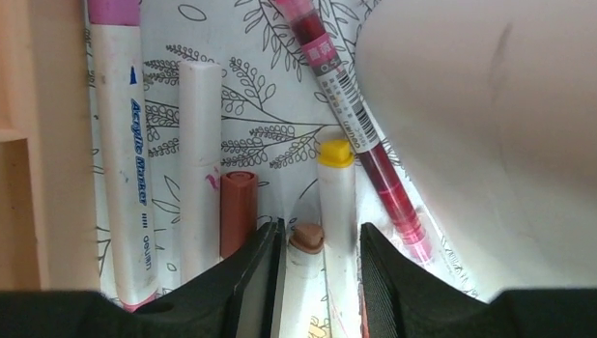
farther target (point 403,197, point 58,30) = Point 403,197.
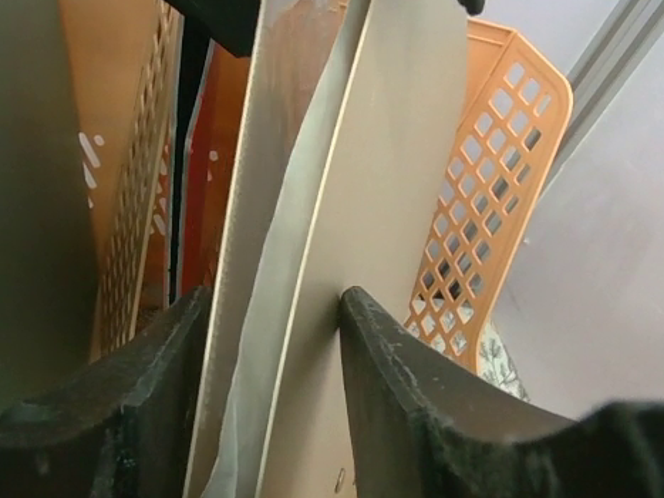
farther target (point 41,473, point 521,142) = Point 521,142.
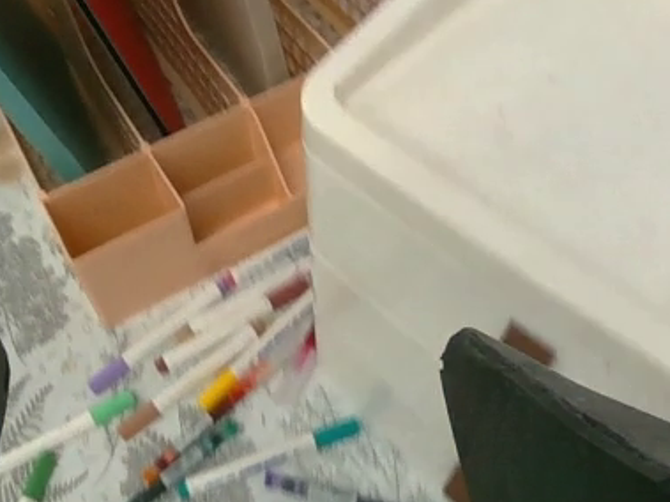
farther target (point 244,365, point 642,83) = Point 244,365.
